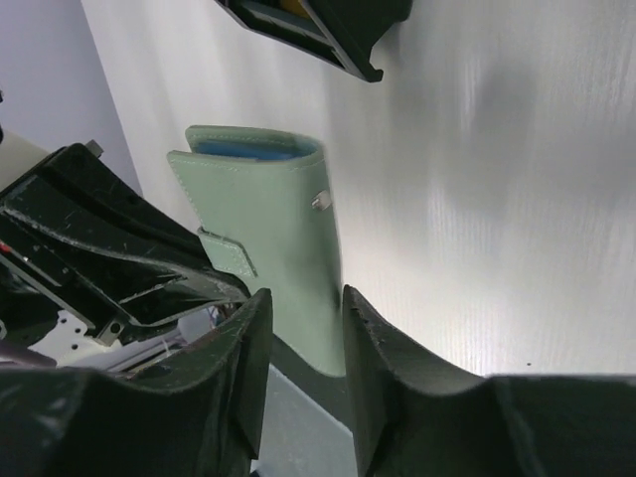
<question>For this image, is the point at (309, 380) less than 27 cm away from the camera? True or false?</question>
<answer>false</answer>
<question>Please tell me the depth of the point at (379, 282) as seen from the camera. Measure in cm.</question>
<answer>28.8 cm</answer>
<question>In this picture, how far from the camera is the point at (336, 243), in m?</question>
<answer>0.150 m</answer>
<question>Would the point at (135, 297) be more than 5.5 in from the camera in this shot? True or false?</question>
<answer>true</answer>
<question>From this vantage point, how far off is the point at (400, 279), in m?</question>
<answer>0.269 m</answer>
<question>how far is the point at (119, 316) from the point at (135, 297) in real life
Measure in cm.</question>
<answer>2.4 cm</answer>
